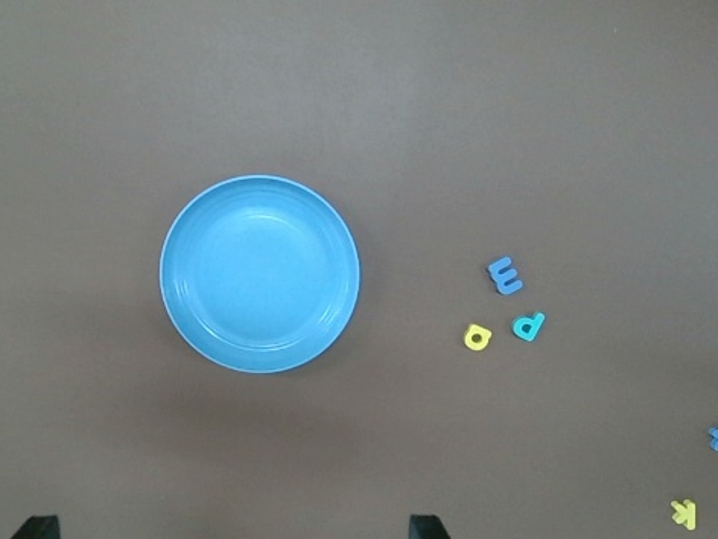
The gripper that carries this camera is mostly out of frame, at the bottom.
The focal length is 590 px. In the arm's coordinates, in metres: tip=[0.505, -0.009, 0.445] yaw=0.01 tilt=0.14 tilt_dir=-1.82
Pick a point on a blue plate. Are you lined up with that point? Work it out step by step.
Blue plate: at (260, 267)
Spot straight below the gripper: (279, 267)
Gap right in the picture ≈ -0.019 m
Gap up in the picture ≈ 0.001 m
Picture right, in the arm's axes = (cos(yaw), sin(yaw)) = (cos(0.01), sin(0.01)) = (1.000, 0.010)
Picture up, in the arm's axes = (-sin(yaw), cos(yaw)) = (-0.010, 1.000)
Move = gap right × picture right + gap up × picture up = -0.019 × (1.000, 0.010) + 0.001 × (-0.010, 1.000) = (-0.019, 0.001) m
New position = tip + move = (0.505, -0.009) + (-0.019, 0.001) = (0.486, -0.008) m
Length of the move = √((-0.019)² + 0.001²) = 0.019 m
Lined up (within 0.02 m)? 0.019 < 0.02, so yes
